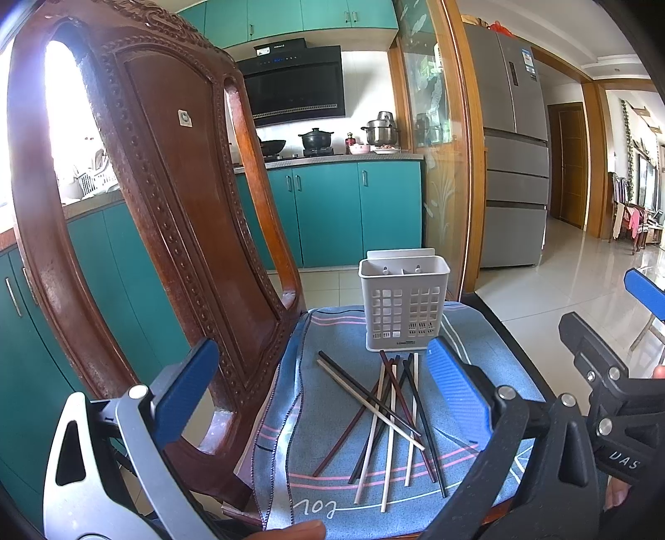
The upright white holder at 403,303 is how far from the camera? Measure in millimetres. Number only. 389
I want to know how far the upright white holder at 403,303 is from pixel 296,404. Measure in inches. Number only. 8.9
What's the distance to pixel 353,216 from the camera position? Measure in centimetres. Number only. 163.9
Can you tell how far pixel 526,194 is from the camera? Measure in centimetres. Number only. 131.1
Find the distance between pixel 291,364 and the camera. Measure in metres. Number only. 0.410
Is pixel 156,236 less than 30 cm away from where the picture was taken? Yes.
